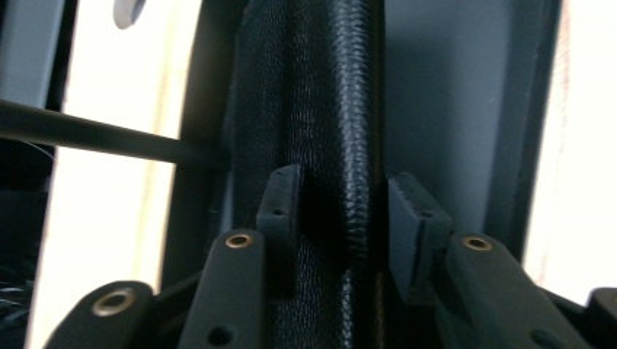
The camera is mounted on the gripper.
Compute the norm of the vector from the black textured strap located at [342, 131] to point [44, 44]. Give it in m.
approx. 1.565 m

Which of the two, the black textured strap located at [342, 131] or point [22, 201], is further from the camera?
point [22, 201]

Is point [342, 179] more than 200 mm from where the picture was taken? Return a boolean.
false

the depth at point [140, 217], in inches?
approx. 9.2 in

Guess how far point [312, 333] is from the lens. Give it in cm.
approx. 9.4 cm

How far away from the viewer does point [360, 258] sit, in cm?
approx. 8.9 cm

